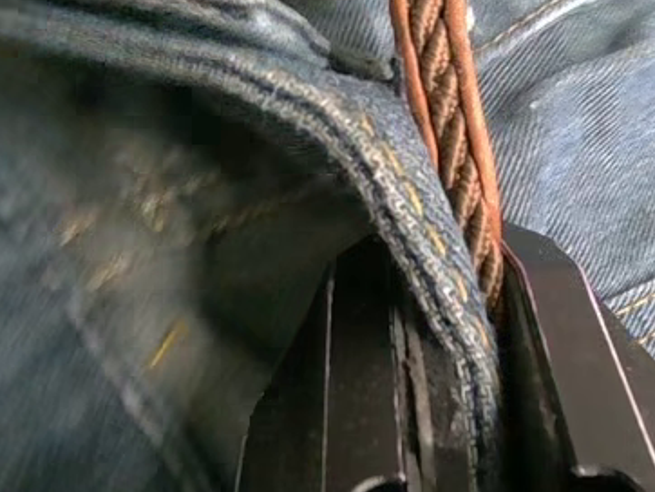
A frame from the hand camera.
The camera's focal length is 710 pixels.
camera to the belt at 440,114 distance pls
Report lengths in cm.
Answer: The depth is 7.7 centimetres.
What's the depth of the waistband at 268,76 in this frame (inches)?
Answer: Approximately 3.0 inches.
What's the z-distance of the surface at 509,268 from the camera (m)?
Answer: Estimated at 0.073 metres.
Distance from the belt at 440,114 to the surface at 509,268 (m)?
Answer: The distance is about 0.018 metres.
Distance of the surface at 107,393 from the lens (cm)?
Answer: Around 9.2 centimetres.
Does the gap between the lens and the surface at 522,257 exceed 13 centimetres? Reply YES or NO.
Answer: NO.
